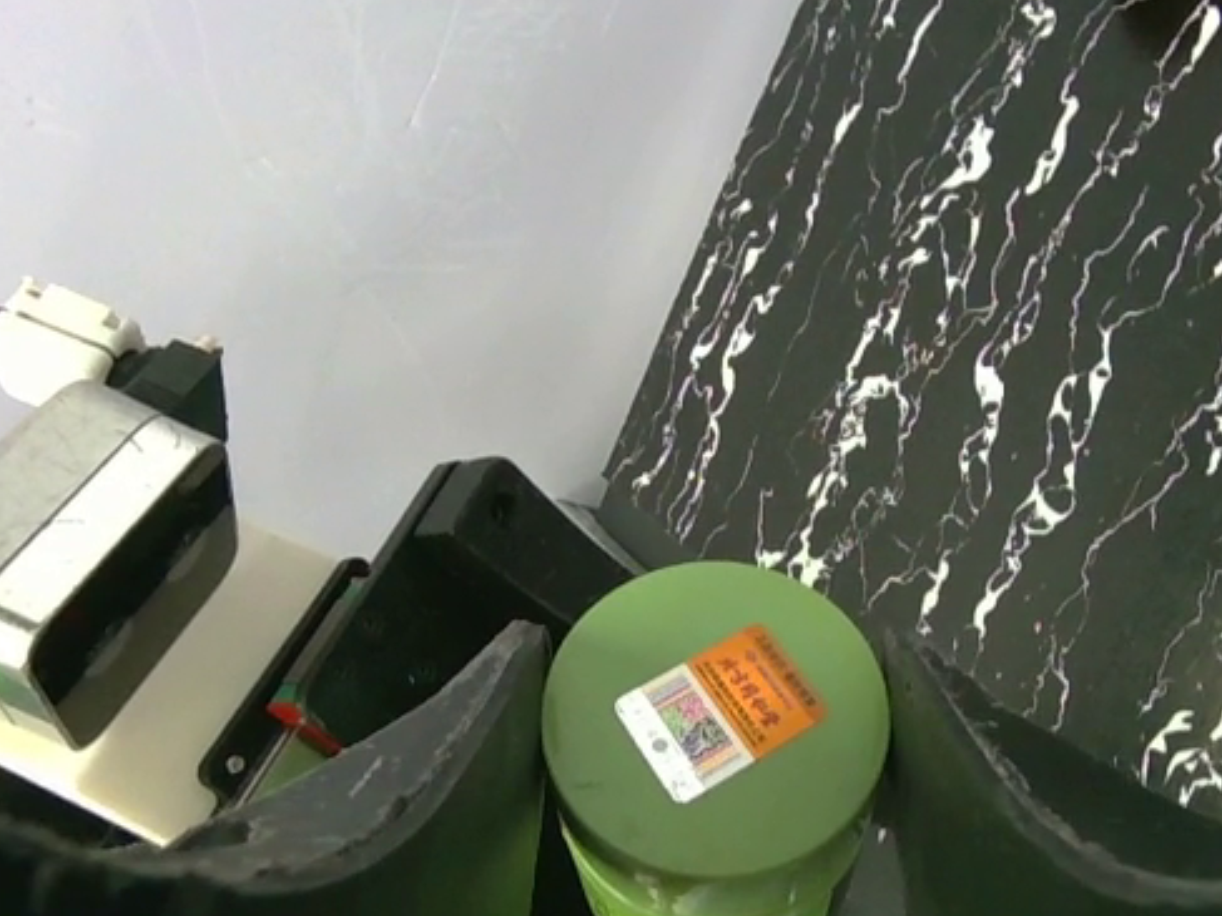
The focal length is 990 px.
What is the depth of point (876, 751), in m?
0.13
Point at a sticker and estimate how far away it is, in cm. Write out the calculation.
Pixel: (736, 701)
Edges: (645, 755), (793, 666)
Size in the image = sqrt((793 - 645)^2 + (755 - 666)^2) = 173 px
True size: about 2.4 cm
Depth = focal length * true size / size in the image = 990 * 2.4 / 173 = 13.7 cm
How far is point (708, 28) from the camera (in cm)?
72.3
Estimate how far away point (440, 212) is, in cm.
67.8
